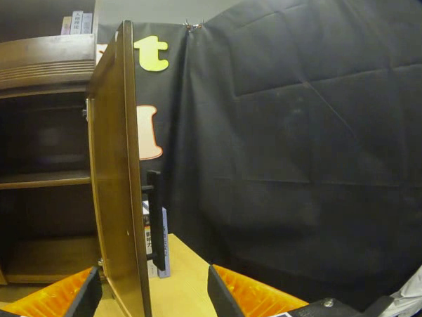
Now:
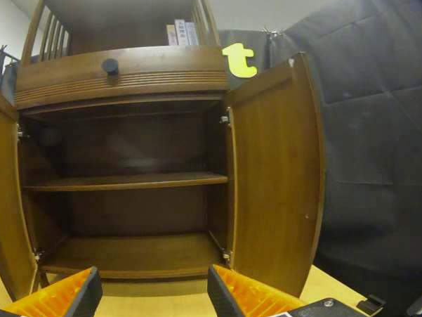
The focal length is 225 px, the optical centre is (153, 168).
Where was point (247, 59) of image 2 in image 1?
[160, 52]
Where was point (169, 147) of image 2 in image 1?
[55, 144]
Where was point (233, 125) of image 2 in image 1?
[89, 118]
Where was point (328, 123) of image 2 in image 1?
[236, 116]
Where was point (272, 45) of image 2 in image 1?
[190, 37]
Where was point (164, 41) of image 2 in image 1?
[57, 33]
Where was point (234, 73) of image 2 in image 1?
[144, 66]
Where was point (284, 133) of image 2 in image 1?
[110, 124]
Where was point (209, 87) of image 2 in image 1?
[68, 78]
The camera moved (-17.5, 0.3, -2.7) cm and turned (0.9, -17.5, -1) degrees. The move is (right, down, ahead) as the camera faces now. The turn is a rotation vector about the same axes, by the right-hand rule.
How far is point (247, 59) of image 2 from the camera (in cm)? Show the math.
Match in image 1: (160, 52)
Lens distortion: too large to triangulate
Depth by eye ~ 121.5 cm
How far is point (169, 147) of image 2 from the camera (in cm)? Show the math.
Match in image 1: (55, 144)
Lens distortion: too large to triangulate
Depth by eye ~ 87.7 cm
